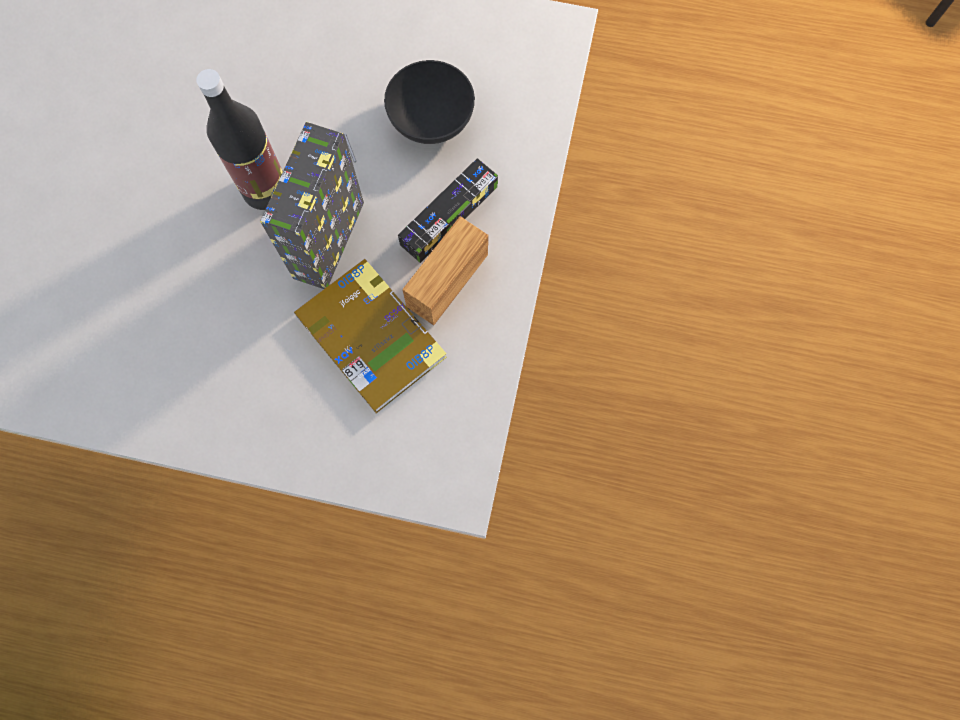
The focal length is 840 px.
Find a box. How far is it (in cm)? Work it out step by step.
Position in the image: (448, 209)
Edges: (407, 250), (489, 169)
Span in the image = √((489 − 407)² + (250 − 169)²) = 115 px
Physical span ≈ 18.8 cm
Depth = focal length × physical span / span in the image = 840 × 18.8 / 115 = 137.3 cm
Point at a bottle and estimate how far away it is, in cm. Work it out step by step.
Position in the image: (240, 142)
Edges: (215, 150), (260, 124)
Span in the image = √((260 − 215)² + (150 − 124)²) = 52 px
Physical span ≈ 7.3 cm
Depth = focal length × physical span / span in the image = 840 × 7.3 / 52 = 117.9 cm
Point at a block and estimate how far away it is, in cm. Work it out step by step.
Position in the image: (446, 270)
Edges: (414, 311), (478, 228)
Span in the image = √((478 − 414)² + (311 − 228)²) = 105 px
Physical span ≈ 15.8 cm
Depth = focal length × physical span / span in the image = 840 × 15.8 / 105 = 126.4 cm
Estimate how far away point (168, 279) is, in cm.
133.0
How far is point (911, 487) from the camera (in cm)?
209.5
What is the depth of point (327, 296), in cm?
130.1
